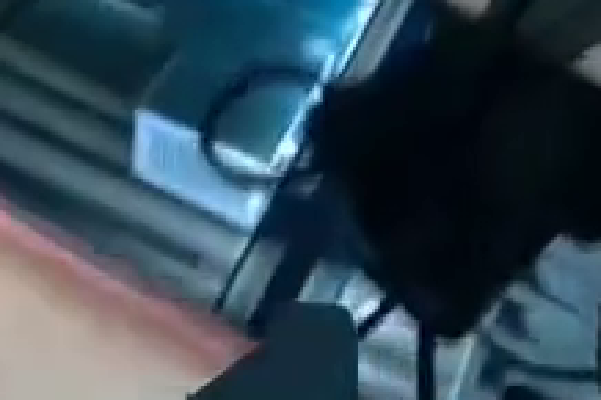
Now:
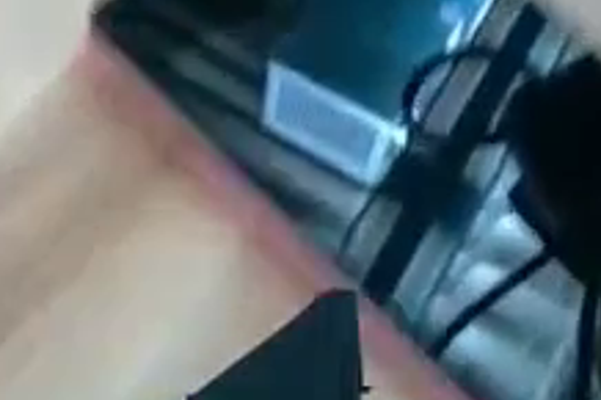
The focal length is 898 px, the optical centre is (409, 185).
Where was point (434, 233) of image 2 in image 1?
moved
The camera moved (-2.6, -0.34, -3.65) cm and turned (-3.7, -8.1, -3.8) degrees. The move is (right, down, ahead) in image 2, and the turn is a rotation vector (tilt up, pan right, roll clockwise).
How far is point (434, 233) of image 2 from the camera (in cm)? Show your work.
In image 1: it moved, so can't triangulate
Depth by eye ~ 14.6 cm
